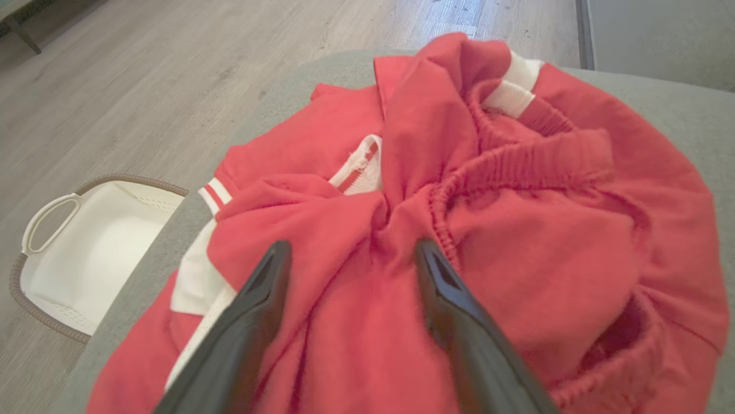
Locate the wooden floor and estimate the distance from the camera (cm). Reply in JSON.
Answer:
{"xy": [135, 76], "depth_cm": 100.6}

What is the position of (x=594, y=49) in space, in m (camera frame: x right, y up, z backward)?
(0.475, 0.329, -0.671)

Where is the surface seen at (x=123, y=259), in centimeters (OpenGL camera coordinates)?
(-43.1, -9.1, -51.8)

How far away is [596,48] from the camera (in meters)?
0.667

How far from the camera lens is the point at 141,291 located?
18.0 centimetres

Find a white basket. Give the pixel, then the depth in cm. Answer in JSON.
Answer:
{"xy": [97, 248], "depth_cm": 52.4}

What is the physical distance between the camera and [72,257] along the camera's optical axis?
501 millimetres

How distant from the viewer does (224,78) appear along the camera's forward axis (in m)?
0.973

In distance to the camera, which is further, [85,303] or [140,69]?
[140,69]

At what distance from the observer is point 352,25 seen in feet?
3.637

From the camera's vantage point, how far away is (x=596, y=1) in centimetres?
75.4

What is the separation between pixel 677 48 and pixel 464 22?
2.570 ft

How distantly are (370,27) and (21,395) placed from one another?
130.1 centimetres

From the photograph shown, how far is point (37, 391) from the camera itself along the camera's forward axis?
478 millimetres

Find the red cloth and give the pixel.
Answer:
[352, 286]

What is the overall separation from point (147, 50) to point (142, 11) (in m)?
0.360

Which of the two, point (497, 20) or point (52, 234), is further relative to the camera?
point (497, 20)

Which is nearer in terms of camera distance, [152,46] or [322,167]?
[322,167]

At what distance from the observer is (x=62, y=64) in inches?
42.52

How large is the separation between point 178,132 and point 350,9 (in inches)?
30.18
